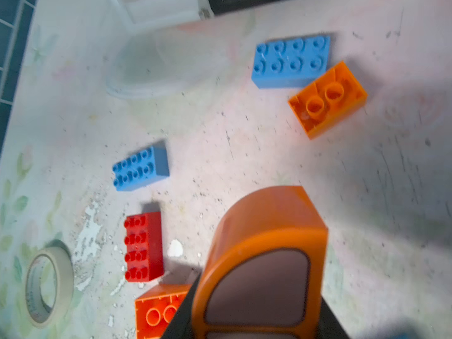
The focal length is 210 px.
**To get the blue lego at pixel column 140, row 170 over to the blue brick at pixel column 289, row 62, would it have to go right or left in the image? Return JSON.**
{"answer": "right"}

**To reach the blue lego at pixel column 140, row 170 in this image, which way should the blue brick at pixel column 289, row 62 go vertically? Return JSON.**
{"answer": "down"}

